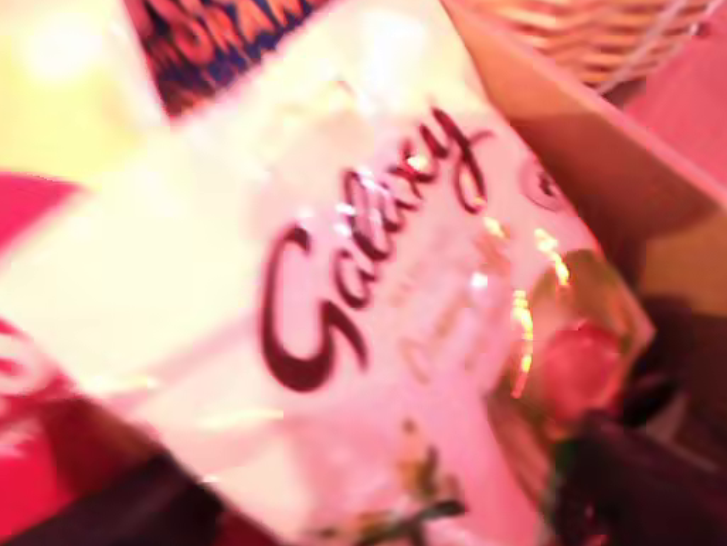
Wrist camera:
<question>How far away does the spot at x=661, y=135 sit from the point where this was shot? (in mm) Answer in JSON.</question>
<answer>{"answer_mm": 239}</answer>
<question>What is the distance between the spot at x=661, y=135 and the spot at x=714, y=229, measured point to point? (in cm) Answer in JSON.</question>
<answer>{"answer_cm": 11.3}</answer>
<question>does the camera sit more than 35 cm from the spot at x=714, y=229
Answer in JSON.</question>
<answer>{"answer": false}</answer>
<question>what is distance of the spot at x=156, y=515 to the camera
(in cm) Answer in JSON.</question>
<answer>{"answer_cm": 9.8}</answer>
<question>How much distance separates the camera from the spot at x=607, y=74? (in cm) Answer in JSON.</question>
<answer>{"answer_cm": 19.9}</answer>
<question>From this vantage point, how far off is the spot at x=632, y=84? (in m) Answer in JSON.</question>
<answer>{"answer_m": 0.250}</answer>
